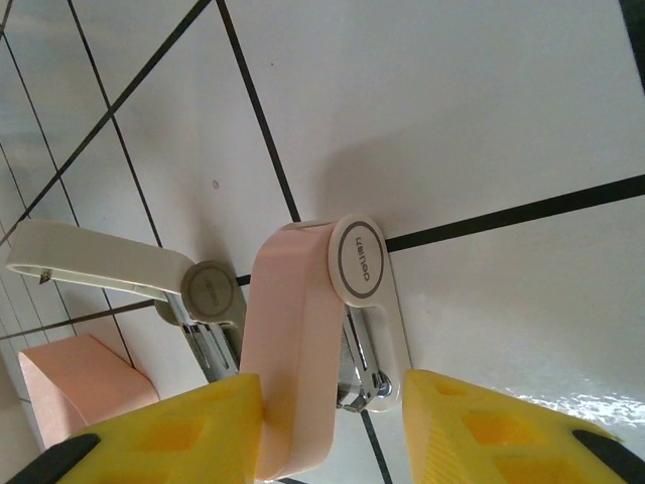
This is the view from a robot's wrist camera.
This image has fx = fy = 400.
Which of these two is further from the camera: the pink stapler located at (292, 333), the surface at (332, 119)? The farther one is the surface at (332, 119).
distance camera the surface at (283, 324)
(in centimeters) I'd say 9.8 cm.
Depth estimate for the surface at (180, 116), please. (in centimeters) That's 16.6 cm.
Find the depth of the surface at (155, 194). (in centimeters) Looks like 19.5 cm.
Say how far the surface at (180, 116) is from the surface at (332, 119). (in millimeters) Looks like 79 mm.
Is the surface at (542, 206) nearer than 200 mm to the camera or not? yes
